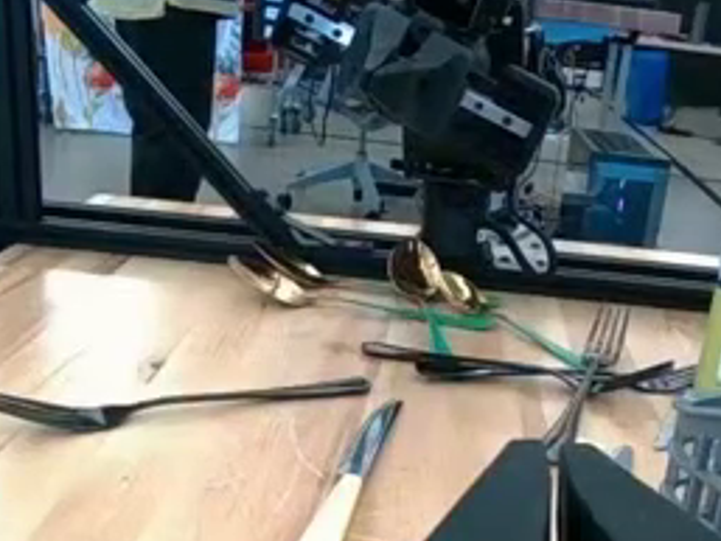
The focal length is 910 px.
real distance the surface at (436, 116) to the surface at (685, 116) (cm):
447
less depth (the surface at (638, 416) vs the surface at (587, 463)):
surface at (587, 463)
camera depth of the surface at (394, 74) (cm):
54
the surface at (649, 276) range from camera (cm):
78
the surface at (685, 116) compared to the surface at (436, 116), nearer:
surface at (436, 116)
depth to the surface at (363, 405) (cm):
54
